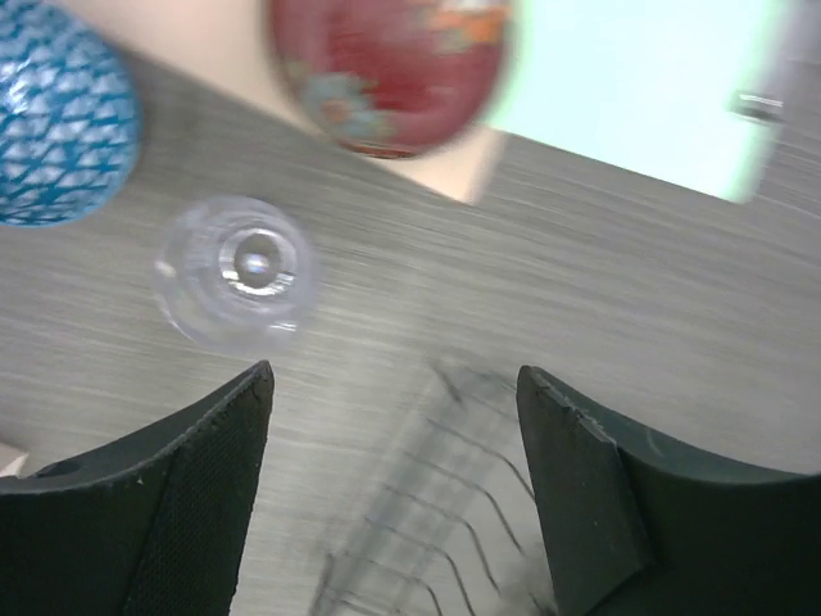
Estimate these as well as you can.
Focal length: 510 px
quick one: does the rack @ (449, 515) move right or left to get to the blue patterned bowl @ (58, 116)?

left

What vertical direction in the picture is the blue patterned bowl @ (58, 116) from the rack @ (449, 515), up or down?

up

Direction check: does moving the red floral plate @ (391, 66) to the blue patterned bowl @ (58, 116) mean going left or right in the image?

left

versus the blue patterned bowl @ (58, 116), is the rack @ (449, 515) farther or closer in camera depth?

farther

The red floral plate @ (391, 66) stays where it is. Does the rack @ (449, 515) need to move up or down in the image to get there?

up

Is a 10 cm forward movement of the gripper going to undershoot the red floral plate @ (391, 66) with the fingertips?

Yes

